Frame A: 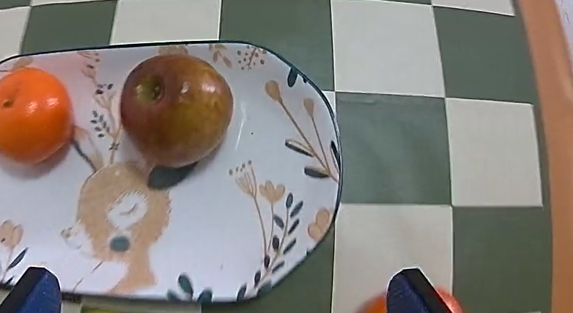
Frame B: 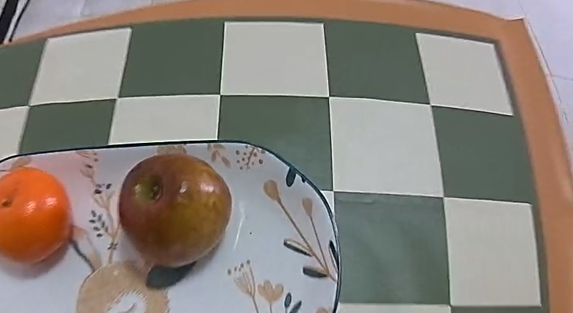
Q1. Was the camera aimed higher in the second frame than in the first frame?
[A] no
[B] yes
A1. B

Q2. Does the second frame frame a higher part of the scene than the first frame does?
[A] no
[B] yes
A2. B

